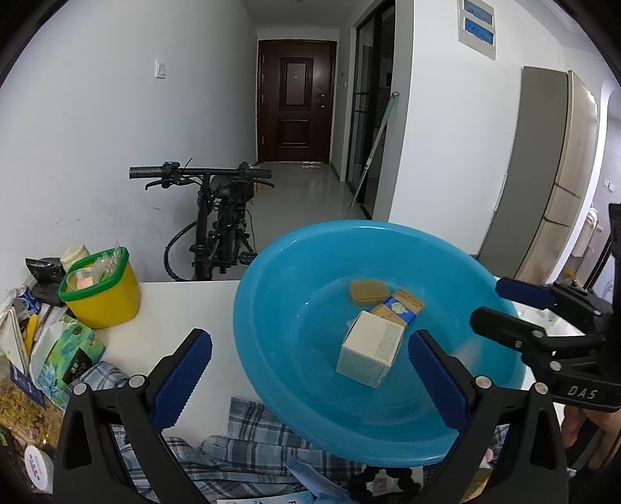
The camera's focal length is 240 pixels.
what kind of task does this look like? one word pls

Sorting

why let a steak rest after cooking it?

So it keeps its juices

I'd like the distance from the camera to the white worktop located at (186, 310).

about 0.3 meters

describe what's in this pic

A big blue basin holding a few small items sits on a cluttered white table with black gripper jaws in front, and a bike and a dark brown door are visible in the hallway behind.

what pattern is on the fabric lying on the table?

Plaid, blue-grey checks

